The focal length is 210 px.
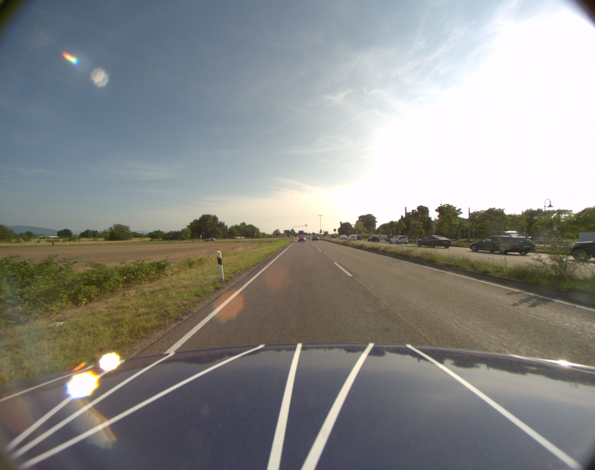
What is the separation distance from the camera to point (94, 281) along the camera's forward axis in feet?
23.5

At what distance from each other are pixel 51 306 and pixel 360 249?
19.9 metres

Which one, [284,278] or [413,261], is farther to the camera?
[413,261]

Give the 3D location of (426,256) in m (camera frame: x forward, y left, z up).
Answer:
(10.64, -6.53, -1.08)

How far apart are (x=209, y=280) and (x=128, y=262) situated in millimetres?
17267

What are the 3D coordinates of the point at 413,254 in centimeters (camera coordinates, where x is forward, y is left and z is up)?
(1154, -638, -109)

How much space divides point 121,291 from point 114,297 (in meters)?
0.30

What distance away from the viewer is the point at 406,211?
64760 millimetres

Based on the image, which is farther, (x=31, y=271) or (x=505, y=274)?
(x=31, y=271)

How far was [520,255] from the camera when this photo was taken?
16461 mm

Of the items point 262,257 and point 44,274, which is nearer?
point 44,274

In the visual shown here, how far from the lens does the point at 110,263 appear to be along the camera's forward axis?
19.4 m

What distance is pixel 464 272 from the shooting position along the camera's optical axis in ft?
24.7

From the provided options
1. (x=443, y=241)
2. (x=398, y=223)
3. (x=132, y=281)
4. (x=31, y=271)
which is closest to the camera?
(x=132, y=281)

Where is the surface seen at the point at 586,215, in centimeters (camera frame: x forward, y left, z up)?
(4526, -6267, 430)

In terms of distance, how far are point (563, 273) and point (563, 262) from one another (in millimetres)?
293

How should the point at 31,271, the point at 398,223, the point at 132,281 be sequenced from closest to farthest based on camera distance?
the point at 132,281, the point at 31,271, the point at 398,223

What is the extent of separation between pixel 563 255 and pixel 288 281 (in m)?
7.73

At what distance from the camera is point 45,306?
18.7 feet

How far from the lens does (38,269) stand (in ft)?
29.1

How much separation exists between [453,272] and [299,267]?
659cm

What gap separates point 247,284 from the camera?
7535 mm

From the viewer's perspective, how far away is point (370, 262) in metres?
12.0
